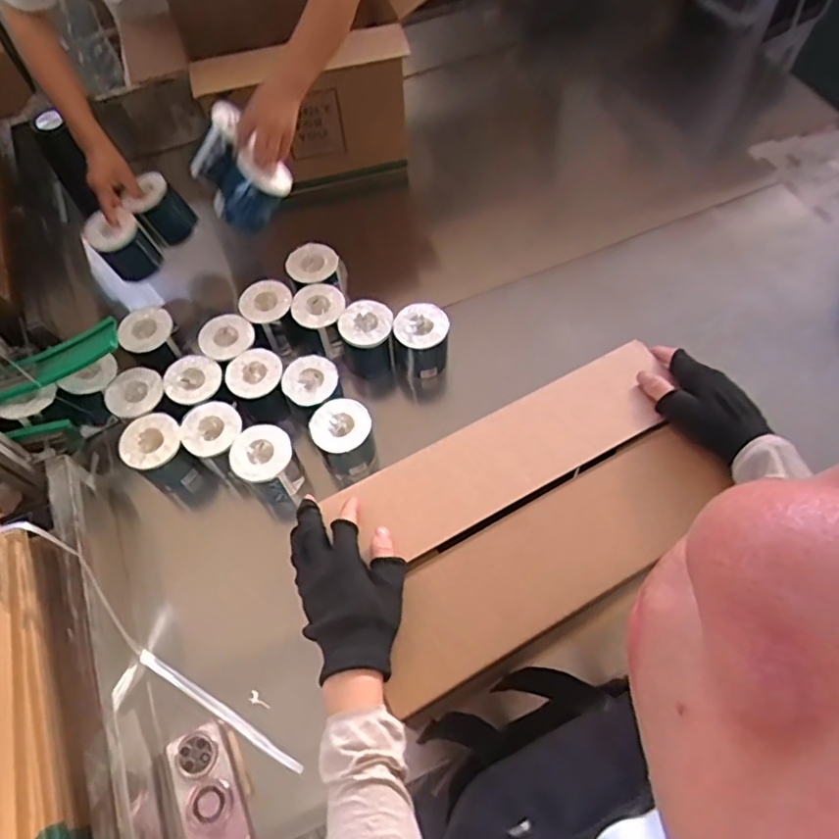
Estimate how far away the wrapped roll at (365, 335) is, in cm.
110.7
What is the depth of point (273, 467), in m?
0.964
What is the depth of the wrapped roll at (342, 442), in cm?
100.6
